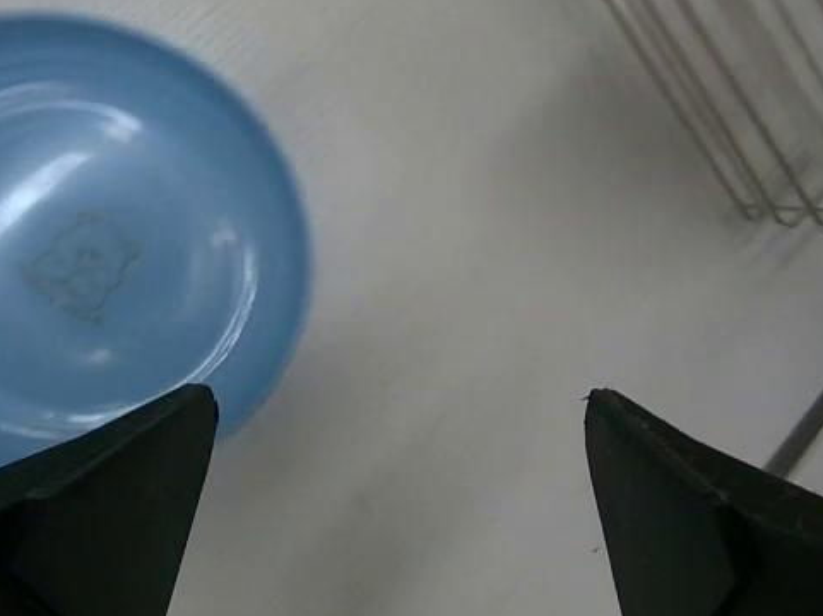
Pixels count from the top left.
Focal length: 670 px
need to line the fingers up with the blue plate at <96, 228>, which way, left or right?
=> left
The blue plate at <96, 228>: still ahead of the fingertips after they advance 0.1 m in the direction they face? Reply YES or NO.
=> YES
